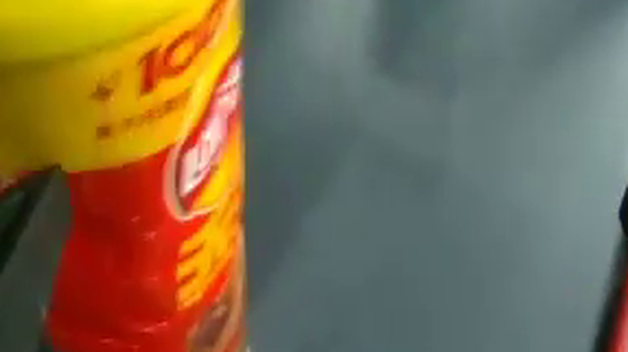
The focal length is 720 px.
Find which of pixel (x=561, y=289) and pixel (x=167, y=189) lies farther from the camera. Use a full sentence.
Checking pixel (x=561, y=289) against pixel (x=167, y=189), the farther from the camera turns out to be pixel (x=561, y=289).
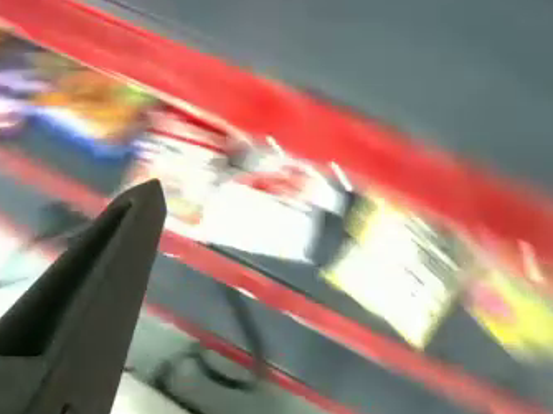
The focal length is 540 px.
Find which of pixel (x=382, y=378) and pixel (x=501, y=86) lies farther from the camera. Use a full sentence.
Checking pixel (x=382, y=378) against pixel (x=501, y=86), the farther from the camera turns out to be pixel (x=382, y=378).
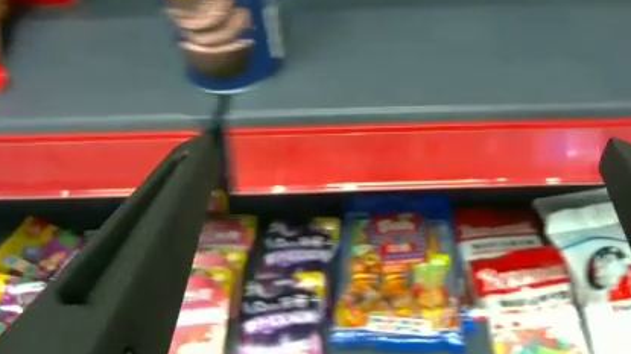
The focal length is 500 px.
Find which of pixel (x=484, y=207) and pixel (x=136, y=228) lies farther from the camera. Use a full sentence.
Checking pixel (x=484, y=207) against pixel (x=136, y=228), the farther from the camera turns out to be pixel (x=484, y=207).
